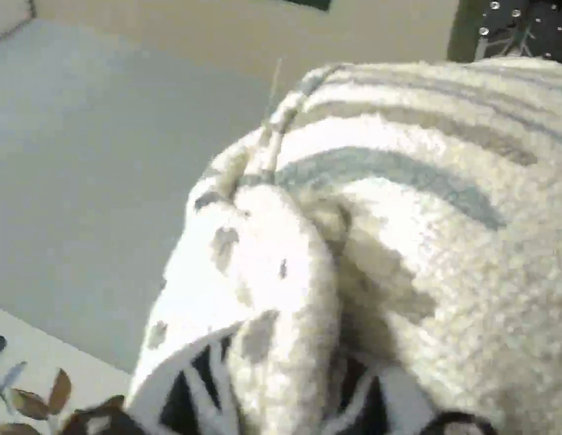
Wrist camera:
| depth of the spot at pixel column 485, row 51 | 0.34 m |
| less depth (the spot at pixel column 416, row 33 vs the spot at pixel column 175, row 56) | The spot at pixel column 416, row 33 |
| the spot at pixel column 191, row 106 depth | 1.66 m |
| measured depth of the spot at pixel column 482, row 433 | 0.08 m |
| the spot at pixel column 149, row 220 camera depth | 1.30 m |
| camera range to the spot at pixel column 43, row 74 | 1.69 m |
